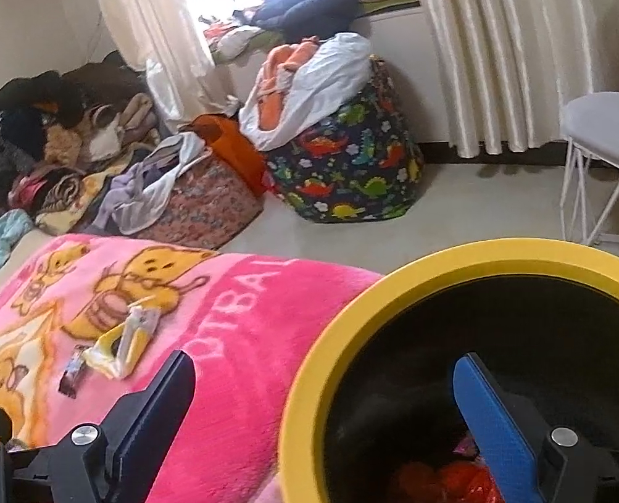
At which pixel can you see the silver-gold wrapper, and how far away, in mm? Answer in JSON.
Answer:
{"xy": [124, 342], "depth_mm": 340}

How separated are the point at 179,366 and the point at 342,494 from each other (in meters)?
0.15

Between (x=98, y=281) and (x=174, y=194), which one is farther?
(x=174, y=194)

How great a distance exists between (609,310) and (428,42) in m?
1.21

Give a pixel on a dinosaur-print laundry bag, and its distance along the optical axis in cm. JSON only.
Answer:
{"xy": [352, 163], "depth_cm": 113.7}

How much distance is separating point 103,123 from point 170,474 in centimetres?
172.3

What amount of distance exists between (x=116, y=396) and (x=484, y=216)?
3.704 ft

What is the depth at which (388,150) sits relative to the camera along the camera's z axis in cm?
115.7

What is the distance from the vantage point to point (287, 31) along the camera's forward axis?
1.33m

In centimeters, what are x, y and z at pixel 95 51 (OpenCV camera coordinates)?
(-135.4, -125.7, 186.1)

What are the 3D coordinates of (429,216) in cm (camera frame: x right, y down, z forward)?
(39.9, -11.6, 121.3)

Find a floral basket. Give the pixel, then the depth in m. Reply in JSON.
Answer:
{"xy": [210, 206], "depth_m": 1.439}

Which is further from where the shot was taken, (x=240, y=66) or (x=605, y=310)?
(x=240, y=66)

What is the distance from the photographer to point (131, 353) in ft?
1.10

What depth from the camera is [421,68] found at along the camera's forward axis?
120.8cm

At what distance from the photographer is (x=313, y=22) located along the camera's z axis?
1.23m

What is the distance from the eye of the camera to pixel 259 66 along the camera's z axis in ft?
5.25

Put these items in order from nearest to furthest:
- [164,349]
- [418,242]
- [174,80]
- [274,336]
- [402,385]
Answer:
[402,385] < [274,336] < [164,349] < [418,242] < [174,80]

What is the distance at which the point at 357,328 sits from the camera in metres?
0.25

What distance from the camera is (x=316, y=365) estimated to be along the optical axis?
230 millimetres
